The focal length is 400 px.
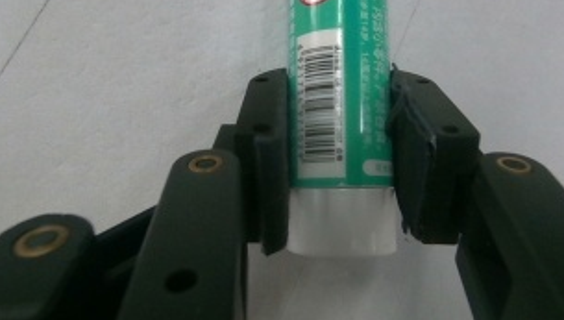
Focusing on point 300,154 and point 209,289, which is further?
point 300,154

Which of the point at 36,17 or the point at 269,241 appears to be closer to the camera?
the point at 269,241

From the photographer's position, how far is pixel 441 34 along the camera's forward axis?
4.46 inches

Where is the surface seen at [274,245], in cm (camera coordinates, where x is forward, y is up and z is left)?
(8.1, -1.7, 0.1)

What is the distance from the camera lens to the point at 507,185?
0.066 meters

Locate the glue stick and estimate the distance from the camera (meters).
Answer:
(339,87), 0.086 meters

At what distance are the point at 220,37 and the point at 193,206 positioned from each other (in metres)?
0.061

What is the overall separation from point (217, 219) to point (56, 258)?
0.022 metres

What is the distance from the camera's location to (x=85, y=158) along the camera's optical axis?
104 millimetres

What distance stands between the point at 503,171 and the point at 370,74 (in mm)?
34

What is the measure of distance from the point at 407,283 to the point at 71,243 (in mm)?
82

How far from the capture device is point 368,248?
8.6 cm

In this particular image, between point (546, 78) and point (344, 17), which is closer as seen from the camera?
point (344, 17)

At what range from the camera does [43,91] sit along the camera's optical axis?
10.5 centimetres

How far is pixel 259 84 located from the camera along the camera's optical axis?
0.095 m

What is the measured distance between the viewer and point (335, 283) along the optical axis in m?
0.105

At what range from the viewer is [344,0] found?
0.087 m

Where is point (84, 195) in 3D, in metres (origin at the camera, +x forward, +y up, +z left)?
(0.103, -0.009, 0.049)
